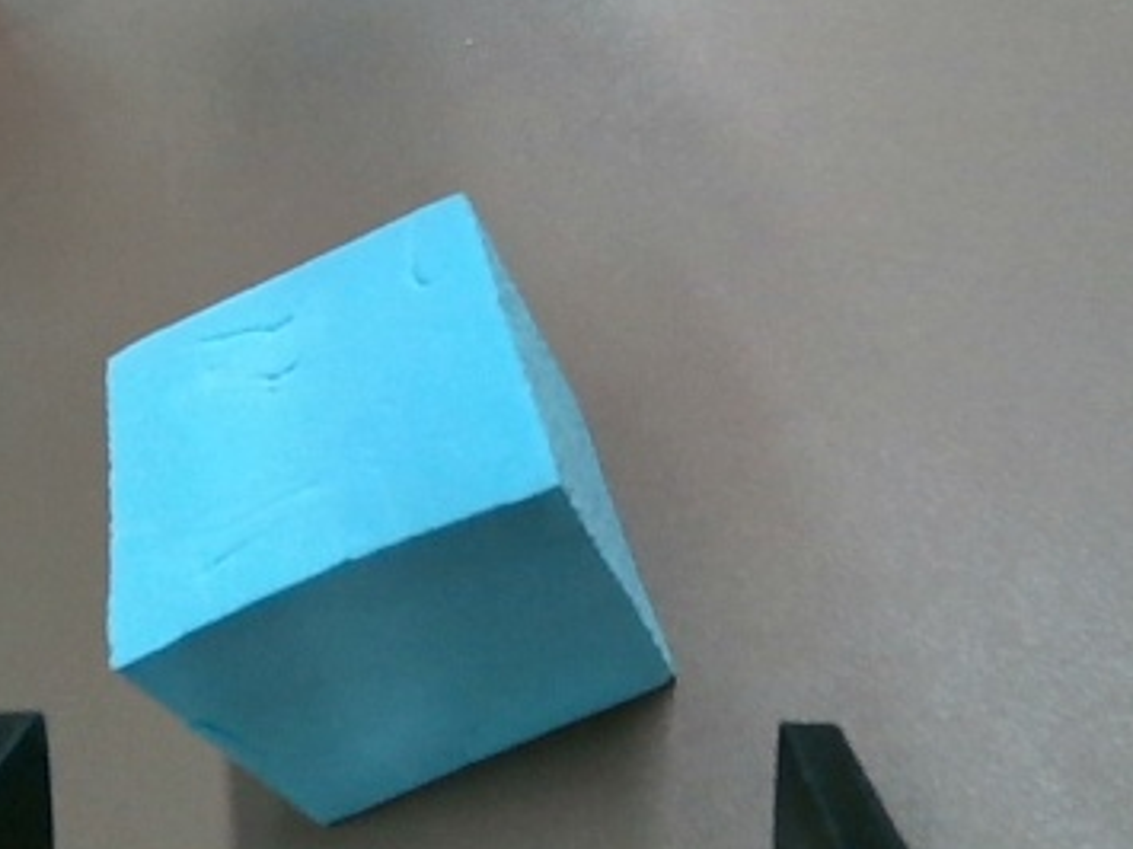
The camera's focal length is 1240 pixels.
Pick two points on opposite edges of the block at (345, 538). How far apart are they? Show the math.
True size ≈ 8.3 cm
Edge pixels: (243, 291), (444, 777)
Apparent size = √((444 - 243)² + (777 - 291)²) = 526 px
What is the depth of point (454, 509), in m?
0.15
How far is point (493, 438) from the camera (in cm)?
16.0
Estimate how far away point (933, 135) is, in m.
0.25
